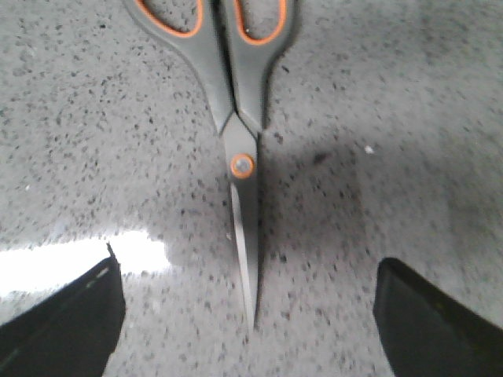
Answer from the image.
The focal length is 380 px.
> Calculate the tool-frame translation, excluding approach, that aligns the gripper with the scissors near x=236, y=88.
0.008 m left, then 0.048 m up
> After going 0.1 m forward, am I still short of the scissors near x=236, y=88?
nope
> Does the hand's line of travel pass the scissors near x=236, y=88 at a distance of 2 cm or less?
nope
